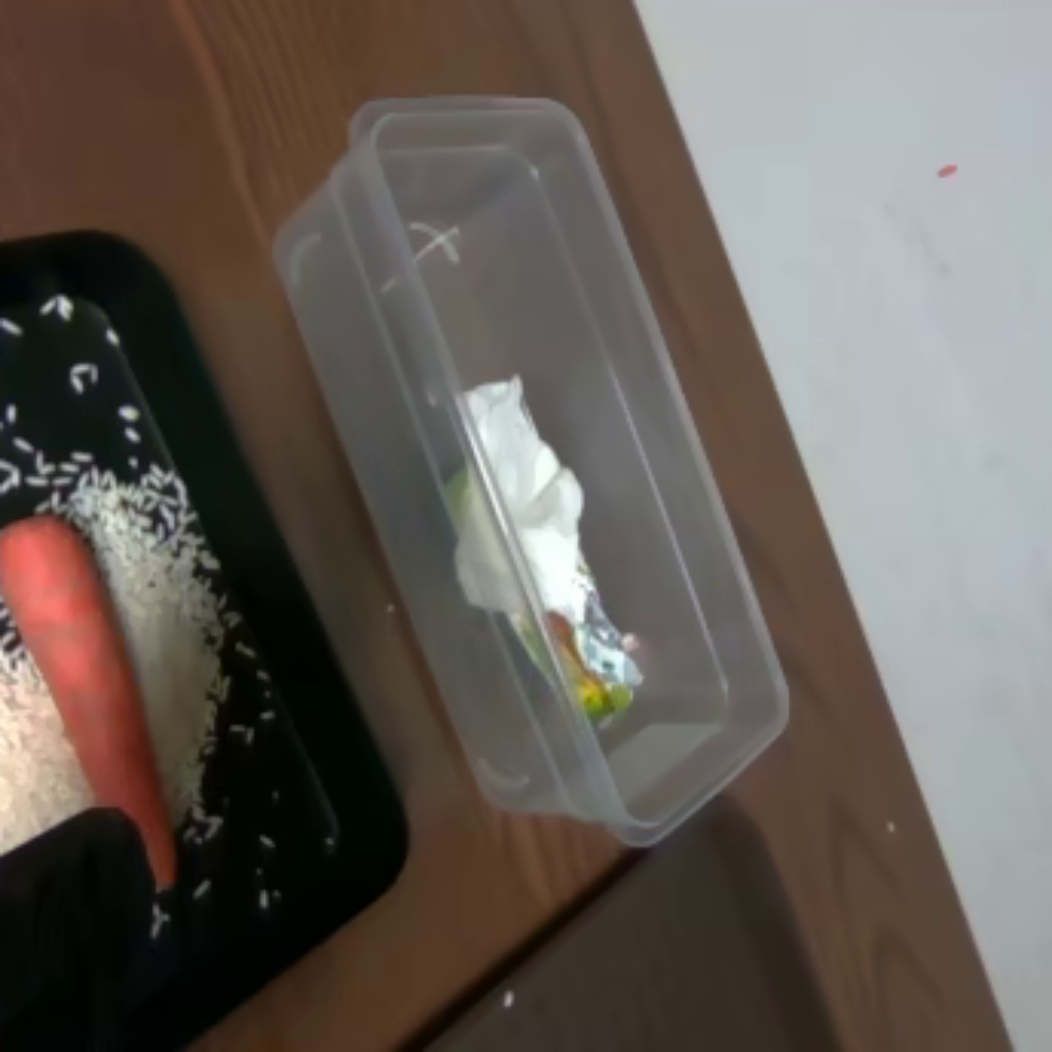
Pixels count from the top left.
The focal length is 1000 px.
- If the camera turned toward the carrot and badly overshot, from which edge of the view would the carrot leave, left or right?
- Right
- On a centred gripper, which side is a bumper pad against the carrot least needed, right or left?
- Right
